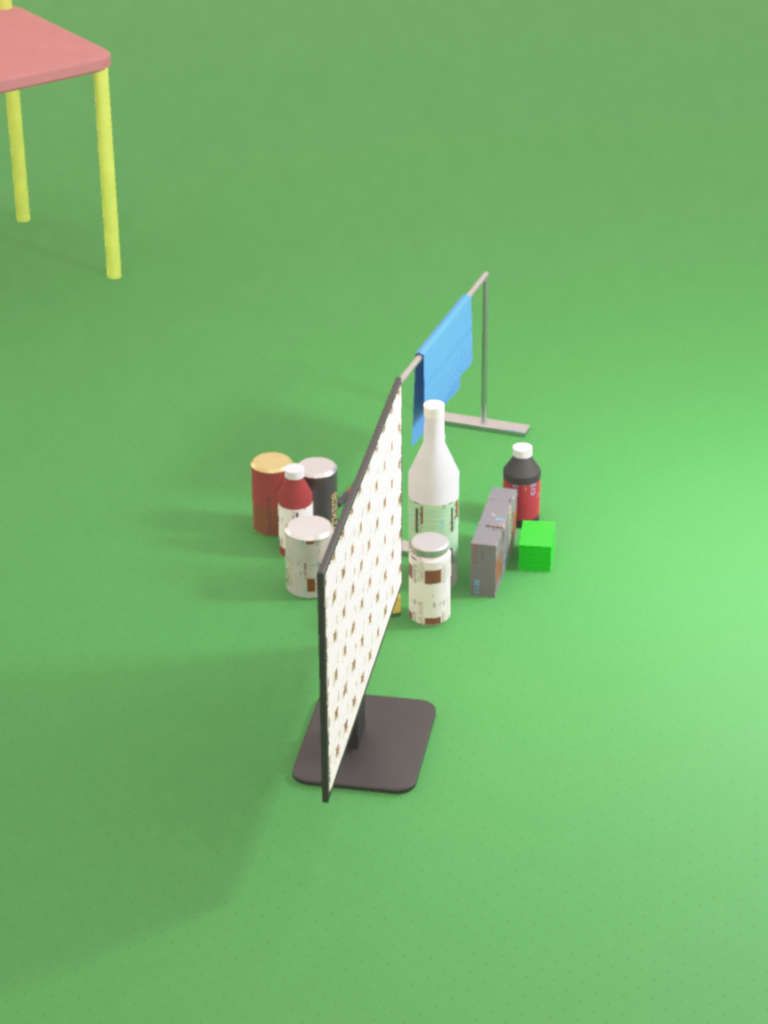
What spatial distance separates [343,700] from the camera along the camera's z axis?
293.6cm

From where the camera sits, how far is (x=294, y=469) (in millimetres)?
3566

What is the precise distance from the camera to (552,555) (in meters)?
3.613

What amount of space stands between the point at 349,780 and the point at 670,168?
7.986ft

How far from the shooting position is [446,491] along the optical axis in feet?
11.321

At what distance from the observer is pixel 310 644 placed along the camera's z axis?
3.398m

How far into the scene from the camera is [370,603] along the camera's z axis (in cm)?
308.6

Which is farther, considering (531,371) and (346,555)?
(531,371)

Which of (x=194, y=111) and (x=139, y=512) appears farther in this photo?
(x=194, y=111)

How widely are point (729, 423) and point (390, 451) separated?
1.062 meters

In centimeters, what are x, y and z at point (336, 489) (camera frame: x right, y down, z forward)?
(-7.5, -3.6, 364.1)

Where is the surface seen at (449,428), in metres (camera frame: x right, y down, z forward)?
(0.115, -0.146, 4.012)

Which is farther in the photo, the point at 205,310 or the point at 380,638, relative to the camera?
the point at 205,310

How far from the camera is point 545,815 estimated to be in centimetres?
302.6

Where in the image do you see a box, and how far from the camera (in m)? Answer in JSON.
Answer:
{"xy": [493, 542], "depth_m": 3.474}

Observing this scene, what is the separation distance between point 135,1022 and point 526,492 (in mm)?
1280

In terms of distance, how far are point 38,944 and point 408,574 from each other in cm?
99.6

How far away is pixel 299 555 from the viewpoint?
3471 millimetres

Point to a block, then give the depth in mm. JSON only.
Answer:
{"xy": [536, 546], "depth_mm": 3557}
